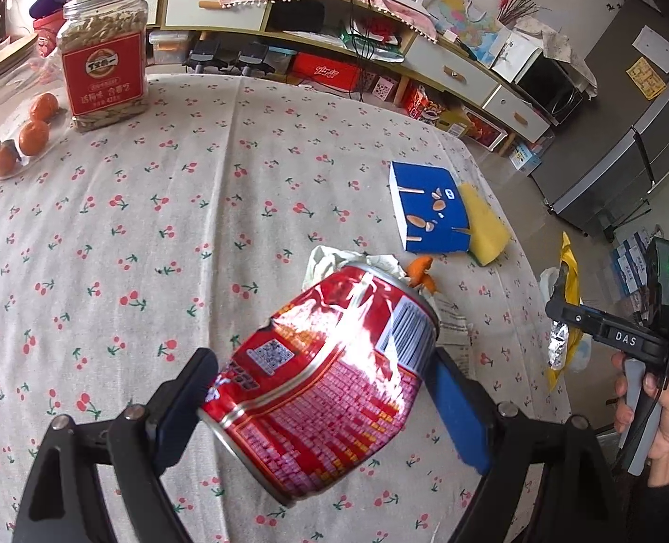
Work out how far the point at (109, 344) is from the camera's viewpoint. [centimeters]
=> 13.3
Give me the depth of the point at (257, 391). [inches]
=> 3.1
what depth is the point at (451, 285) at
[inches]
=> 10.3
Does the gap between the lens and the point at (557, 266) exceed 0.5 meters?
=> Yes.
